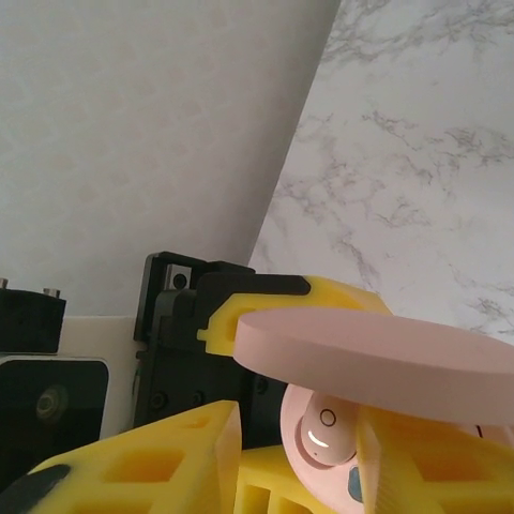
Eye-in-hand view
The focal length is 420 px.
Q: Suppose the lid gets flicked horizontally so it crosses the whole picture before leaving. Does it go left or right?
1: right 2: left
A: 2: left
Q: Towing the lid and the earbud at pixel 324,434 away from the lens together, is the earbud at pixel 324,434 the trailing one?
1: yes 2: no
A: 2: no
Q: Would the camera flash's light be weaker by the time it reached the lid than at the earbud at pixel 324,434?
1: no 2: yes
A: 1: no
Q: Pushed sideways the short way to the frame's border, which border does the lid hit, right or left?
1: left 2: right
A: 2: right
